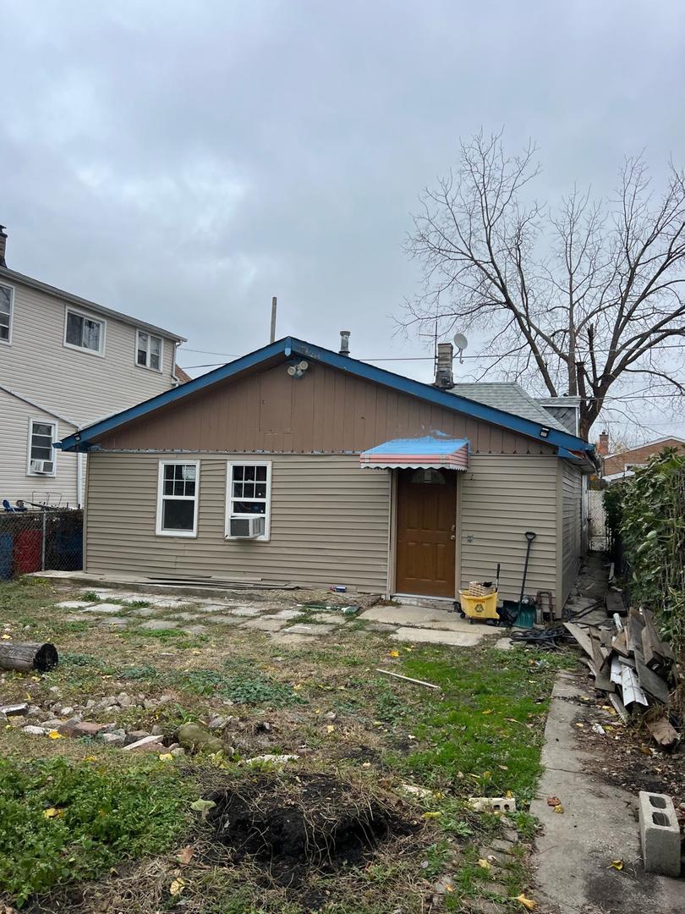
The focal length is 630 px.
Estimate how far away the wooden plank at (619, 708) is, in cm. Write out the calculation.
Edge pixels: (611, 693), (627, 723)
Actual span ~ 27.4 cm
Span in the image = sqrt((627 - 611)**2 + (723 - 693)**2) = 34 px
Distance from the camera = focal length * actual span / span in the image = 630 * 27.4 / 34 = 507.7 cm
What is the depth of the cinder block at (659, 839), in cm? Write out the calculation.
Edge pixels: (658, 793), (661, 875)
Actual span ~ 37.1 cm
Span in the image = sqrt((661 - 658)**2 + (875 - 793)**2) = 82 px
Distance from the camera = focal length * actual span / span in the image = 630 * 37.1 / 82 = 285.0 cm
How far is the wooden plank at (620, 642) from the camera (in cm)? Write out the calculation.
Edge pixels: (624, 627), (624, 658)
Actual span ~ 27.8 cm
Span in the image = 658 - 627 = 31 px
Distance from the camera = focal length * actual span / span in the image = 630 * 27.8 / 31 = 565.0 cm
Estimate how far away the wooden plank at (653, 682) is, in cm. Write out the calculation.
Edge pixels: (635, 663), (668, 699)
Actual span ~ 37.5 cm
Span in the image = sqrt((668 - 635)**2 + (699 - 663)**2) = 49 px
Distance from the camera = focal length * actual span / span in the image = 630 * 37.5 / 49 = 482.1 cm
